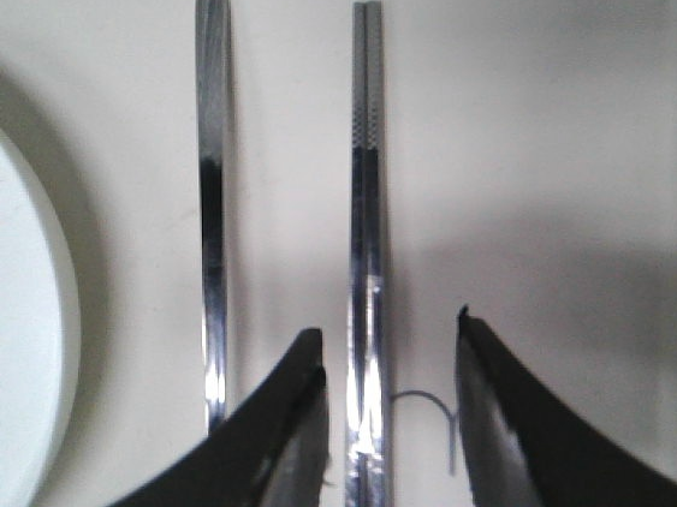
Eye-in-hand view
Judged from the camera's view, is the sentence 'the slim shiny metal handle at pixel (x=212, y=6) is not on the gripper's right' false or true? true
Seen from the wrist camera, should the robot steer its gripper right or left to retreat from the slim shiny metal handle? right
